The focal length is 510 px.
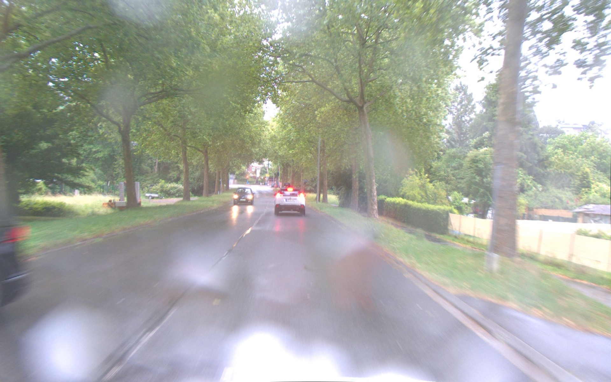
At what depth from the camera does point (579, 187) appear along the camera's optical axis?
209 ft

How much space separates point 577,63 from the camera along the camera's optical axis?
14449 mm

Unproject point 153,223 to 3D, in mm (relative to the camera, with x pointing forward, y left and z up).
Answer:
(19685, 5996, -1315)

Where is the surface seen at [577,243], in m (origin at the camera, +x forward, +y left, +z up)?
(19.74, -10.24, -2.04)

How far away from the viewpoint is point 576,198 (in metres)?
60.6

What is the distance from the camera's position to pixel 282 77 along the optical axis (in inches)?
976

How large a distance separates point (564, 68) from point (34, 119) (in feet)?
97.3

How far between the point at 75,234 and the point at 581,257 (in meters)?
17.4

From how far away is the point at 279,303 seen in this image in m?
6.75

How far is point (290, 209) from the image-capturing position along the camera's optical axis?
28.9 m

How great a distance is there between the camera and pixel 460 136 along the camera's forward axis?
246 feet

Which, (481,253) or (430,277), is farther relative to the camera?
(481,253)

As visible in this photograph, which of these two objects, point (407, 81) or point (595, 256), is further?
point (407, 81)

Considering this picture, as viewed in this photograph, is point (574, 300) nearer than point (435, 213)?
Yes

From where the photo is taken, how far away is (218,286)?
779 cm

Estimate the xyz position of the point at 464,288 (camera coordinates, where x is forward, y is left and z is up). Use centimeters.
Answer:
(781, -233, -146)

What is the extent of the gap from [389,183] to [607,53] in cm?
4815

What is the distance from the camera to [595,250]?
18.6m

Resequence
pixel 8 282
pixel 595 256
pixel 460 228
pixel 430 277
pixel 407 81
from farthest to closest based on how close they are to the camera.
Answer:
pixel 460 228
pixel 407 81
pixel 595 256
pixel 430 277
pixel 8 282

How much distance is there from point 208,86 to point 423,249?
886 inches

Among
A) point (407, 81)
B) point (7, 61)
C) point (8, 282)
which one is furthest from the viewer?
point (407, 81)

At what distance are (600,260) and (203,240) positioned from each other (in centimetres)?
1386

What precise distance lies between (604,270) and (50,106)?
2793 cm
